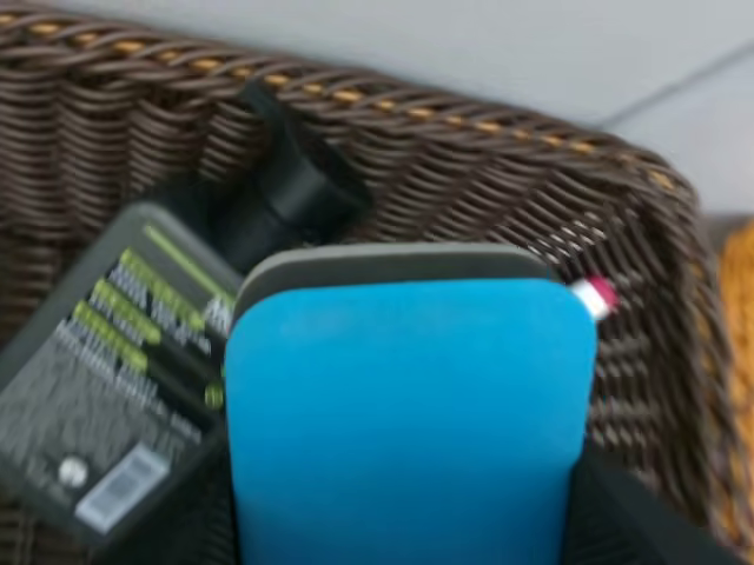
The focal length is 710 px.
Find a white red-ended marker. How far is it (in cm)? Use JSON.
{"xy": [595, 298], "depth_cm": 25.9}
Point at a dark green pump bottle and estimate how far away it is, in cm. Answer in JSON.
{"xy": [112, 378], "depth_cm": 18.5}
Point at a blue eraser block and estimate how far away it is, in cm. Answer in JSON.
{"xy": [407, 411], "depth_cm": 10.2}
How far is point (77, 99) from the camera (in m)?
0.206
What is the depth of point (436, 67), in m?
0.222
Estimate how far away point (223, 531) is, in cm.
10.6
